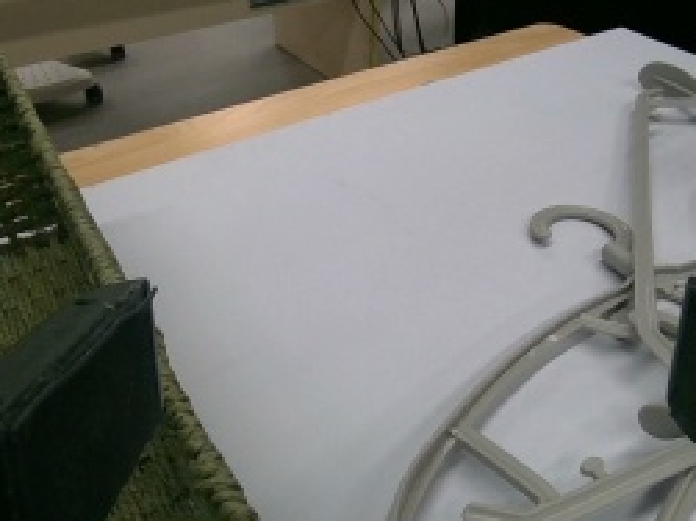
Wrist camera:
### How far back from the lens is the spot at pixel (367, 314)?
About 13.1 inches from the camera.

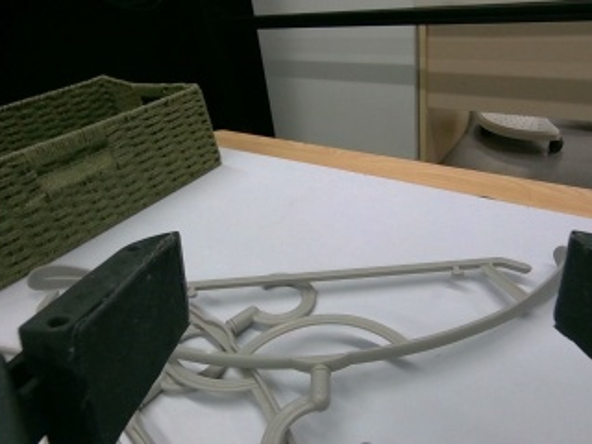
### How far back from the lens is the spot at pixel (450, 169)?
About 20.3 inches from the camera.

